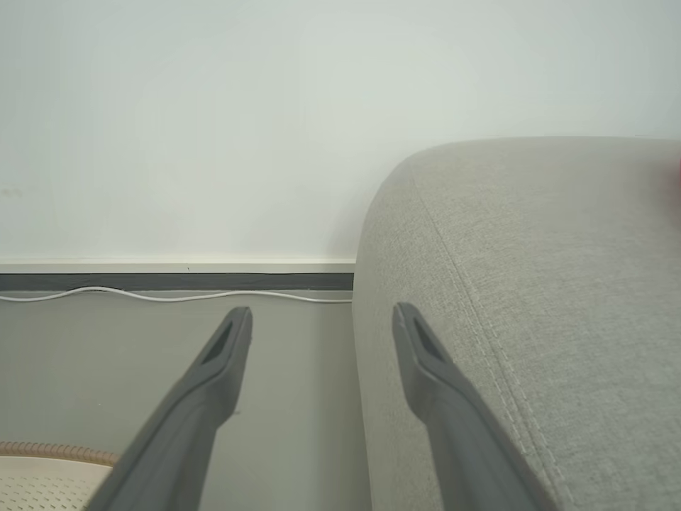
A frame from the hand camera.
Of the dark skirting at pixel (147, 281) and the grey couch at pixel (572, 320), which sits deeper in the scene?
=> The dark skirting.
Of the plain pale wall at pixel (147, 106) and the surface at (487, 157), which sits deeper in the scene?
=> The plain pale wall at pixel (147, 106).
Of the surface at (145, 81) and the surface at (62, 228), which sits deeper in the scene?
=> The surface at (62, 228).
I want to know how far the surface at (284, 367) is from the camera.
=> 0.553 m.
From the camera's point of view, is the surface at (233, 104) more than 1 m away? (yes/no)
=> No.
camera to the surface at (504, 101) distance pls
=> 0.521 m.
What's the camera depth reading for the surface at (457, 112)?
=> 0.526 m.
